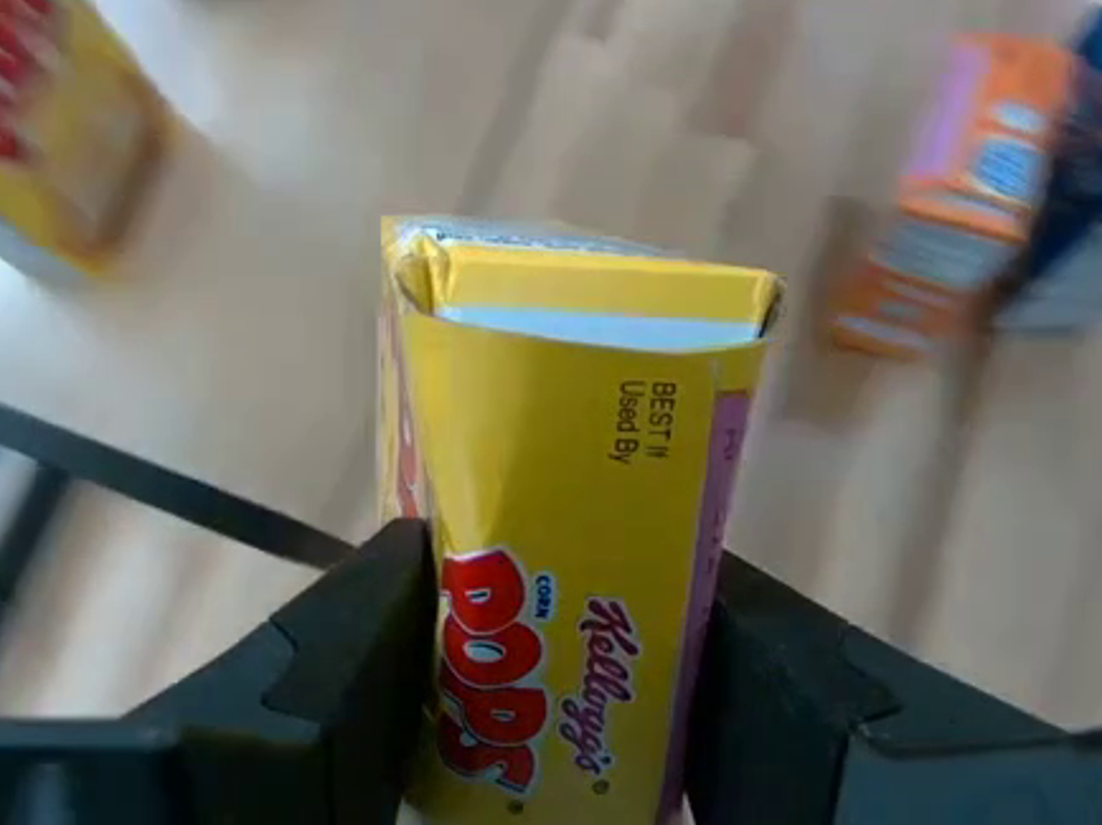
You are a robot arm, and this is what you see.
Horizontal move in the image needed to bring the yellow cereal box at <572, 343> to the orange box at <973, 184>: right.
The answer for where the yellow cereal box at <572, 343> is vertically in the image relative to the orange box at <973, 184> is down.
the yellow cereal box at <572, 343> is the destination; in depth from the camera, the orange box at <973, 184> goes closer
